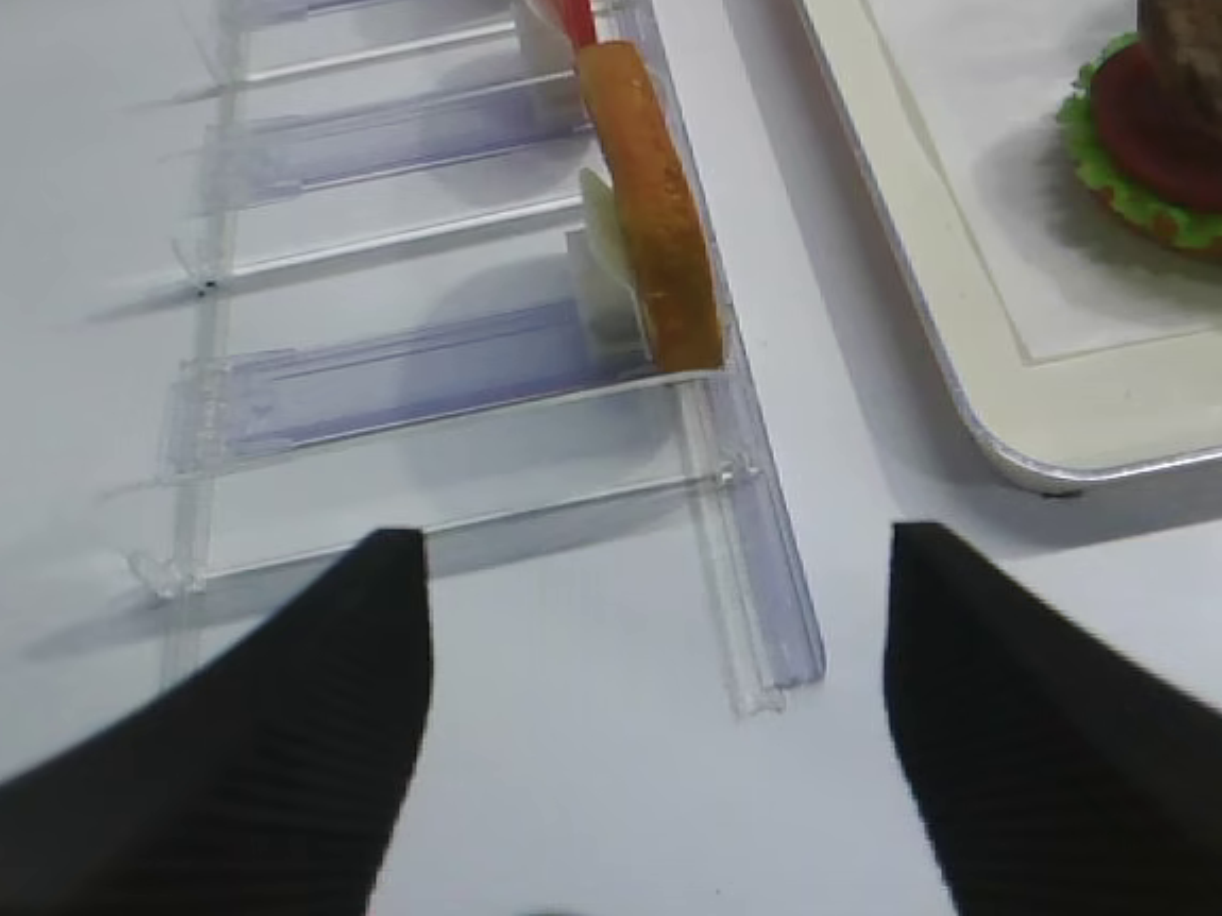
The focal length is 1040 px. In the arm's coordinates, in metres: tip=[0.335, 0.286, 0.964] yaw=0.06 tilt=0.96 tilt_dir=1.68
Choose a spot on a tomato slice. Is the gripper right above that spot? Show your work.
Tomato slice: at (1174, 160)
Going straight down, the gripper lands at: (702, 854)
Offset right in the image: about 0.164 m
Offset up in the image: about 0.203 m
Image right, in the arm's axes = (cos(yaw), sin(yaw)) = (cos(0.06), sin(0.06)) = (0.998, 0.060)
Image up, in the arm's axes = (-sin(yaw), cos(yaw)) = (-0.060, 0.998)
Move = offset right * image right + offset up * image up = 0.164 * (0.998, 0.060) + 0.203 * (-0.060, 0.998) = (0.151, 0.212) m
Target = tip + move = (0.335, 0.286) + (0.151, 0.212) = (0.486, 0.498) m
Length of the move = sqrt(0.151^2 + 0.212^2) = 0.260 m
Lined up (within 0.02 m)? 0.260 >= 0.02, so no
